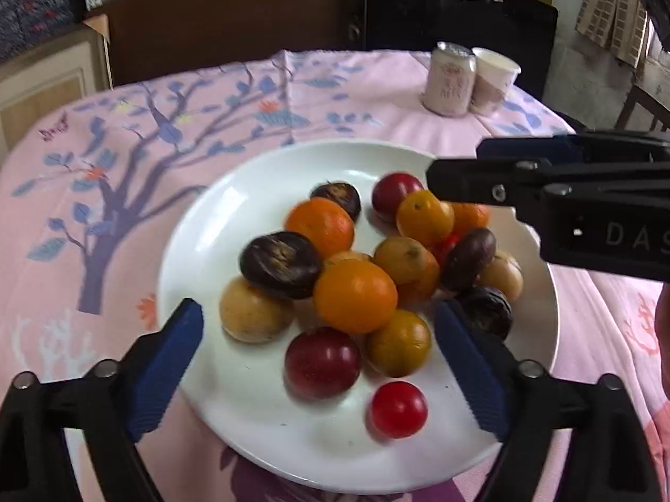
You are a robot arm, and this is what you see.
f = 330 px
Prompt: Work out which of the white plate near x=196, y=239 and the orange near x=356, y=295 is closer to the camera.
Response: The closer one is the orange.

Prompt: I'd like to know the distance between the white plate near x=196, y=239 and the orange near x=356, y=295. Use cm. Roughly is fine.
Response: It comes to 12 centimetres.

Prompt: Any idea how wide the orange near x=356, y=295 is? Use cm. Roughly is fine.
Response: Just about 4 centimetres.

